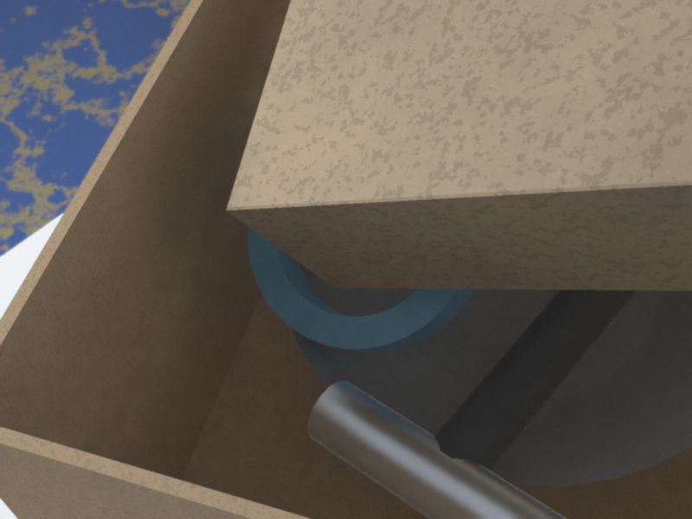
[request] Which of these two is further from the camera: pixel column 374, row 310, pixel column 397, row 137?
[reply] pixel column 374, row 310
[request] Looking at this photo, would you say pixel column 479, row 504 is nearer to the camera than pixel column 509, row 344? (Y/N)
[reply] Y.
[request] Estimate the camera's range to pixel column 122, row 60. Answer in inches.
[reply] 76.6
[request] Guess how far pixel column 635, row 490 is from the lens. Answer in inches.
[reply] 19.5
